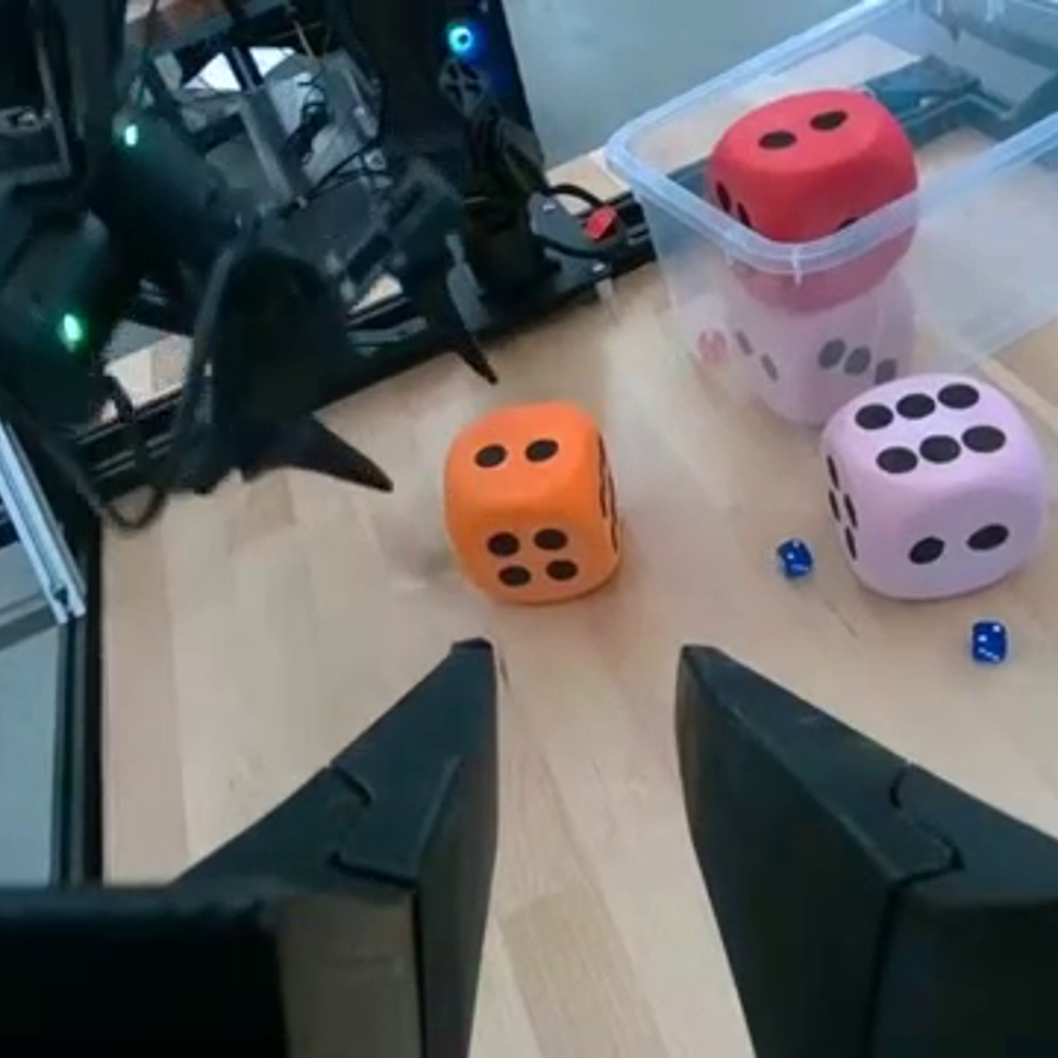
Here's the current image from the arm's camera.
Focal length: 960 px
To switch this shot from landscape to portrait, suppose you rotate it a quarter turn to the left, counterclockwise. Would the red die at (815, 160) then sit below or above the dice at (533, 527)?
Above
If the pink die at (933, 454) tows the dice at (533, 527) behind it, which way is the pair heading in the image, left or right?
Right
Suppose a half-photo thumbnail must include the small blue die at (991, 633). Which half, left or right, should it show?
Right
